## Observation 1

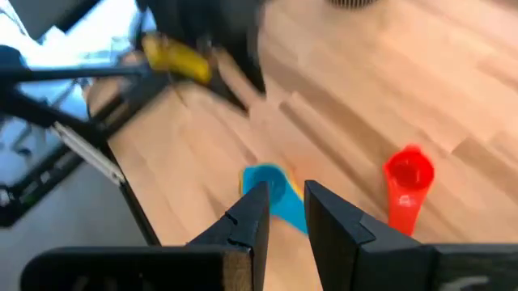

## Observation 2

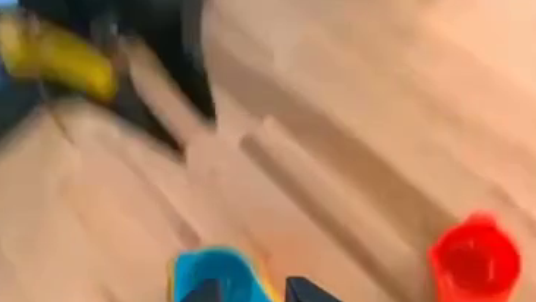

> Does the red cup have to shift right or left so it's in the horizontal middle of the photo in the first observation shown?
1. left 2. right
1
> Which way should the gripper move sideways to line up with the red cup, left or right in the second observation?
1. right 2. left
1
